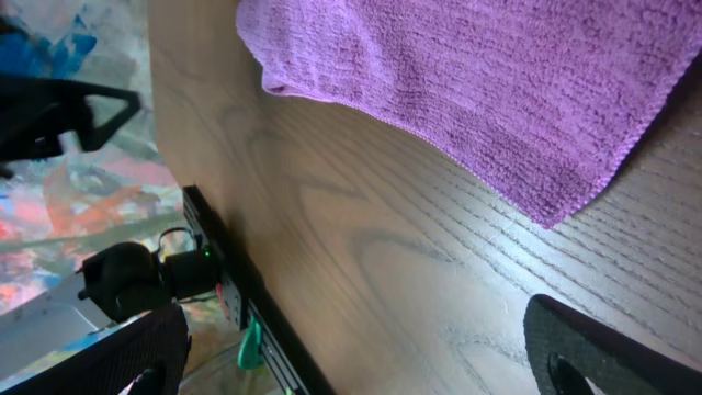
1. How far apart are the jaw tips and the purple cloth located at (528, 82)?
113 millimetres
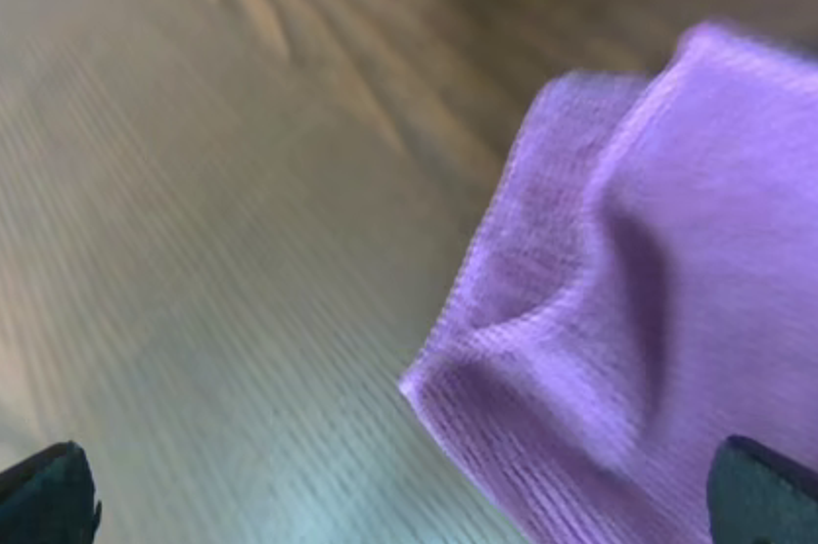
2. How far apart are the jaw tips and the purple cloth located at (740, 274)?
97 millimetres
